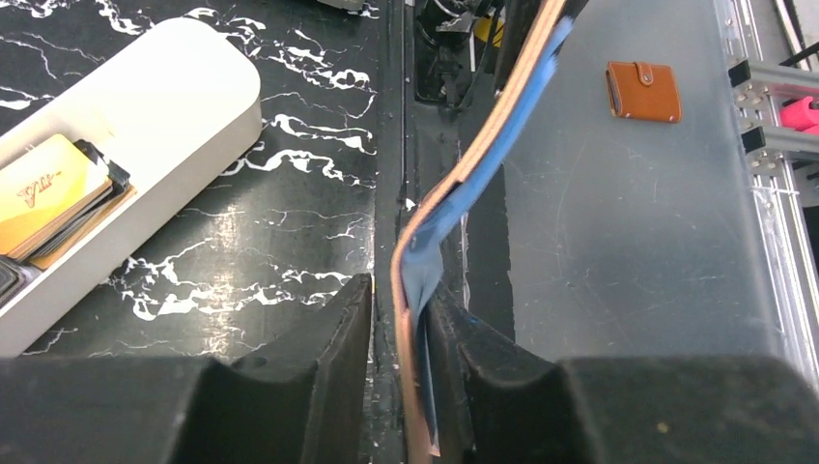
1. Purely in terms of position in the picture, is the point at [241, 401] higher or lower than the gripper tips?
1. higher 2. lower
2
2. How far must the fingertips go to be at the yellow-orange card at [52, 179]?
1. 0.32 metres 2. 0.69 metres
1
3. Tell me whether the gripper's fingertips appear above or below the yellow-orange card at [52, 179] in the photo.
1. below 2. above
1
